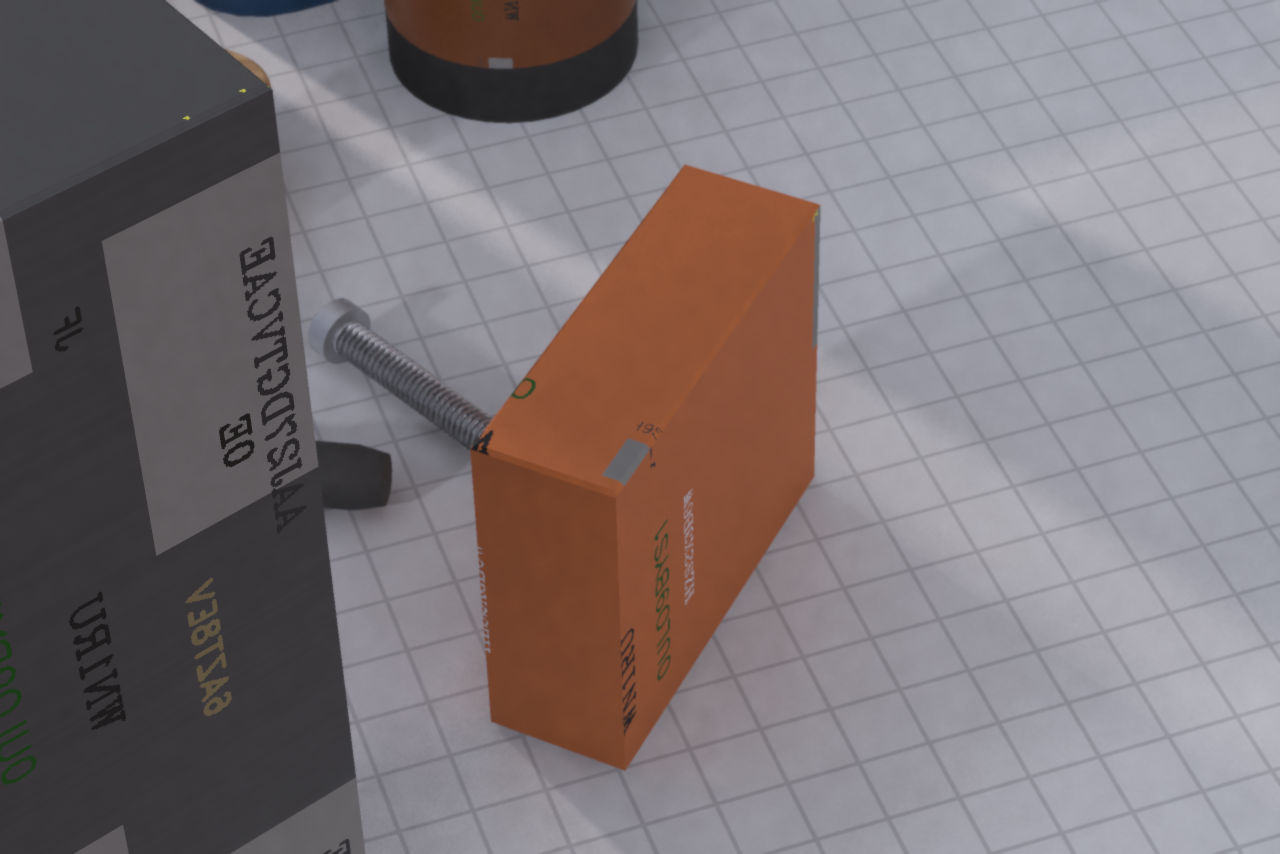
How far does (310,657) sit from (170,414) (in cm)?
5.7

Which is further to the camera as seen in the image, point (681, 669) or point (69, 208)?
point (681, 669)

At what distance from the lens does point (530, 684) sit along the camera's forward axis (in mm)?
584

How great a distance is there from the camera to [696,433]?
568 millimetres

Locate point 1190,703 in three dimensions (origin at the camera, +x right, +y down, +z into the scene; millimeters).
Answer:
(99, 50, 597)

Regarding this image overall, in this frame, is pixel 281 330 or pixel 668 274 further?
pixel 668 274

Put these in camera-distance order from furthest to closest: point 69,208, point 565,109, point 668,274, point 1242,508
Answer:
point 565,109 > point 1242,508 > point 668,274 > point 69,208

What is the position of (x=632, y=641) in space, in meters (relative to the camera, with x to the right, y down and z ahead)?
(-0.001, 0.037, 0.570)

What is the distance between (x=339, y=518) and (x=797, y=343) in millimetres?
97

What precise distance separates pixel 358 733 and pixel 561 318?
11.6cm

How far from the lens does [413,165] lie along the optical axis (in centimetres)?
71.2

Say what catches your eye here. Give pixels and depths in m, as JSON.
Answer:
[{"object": "bolt", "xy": [393, 370], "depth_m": 0.652}]

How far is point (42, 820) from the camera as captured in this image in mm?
437

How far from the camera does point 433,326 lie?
2.213 ft

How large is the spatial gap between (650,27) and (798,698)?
0.665 feet

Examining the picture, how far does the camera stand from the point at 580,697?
579mm

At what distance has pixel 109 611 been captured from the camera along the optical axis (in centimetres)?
42.3

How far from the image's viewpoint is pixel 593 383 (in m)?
0.559
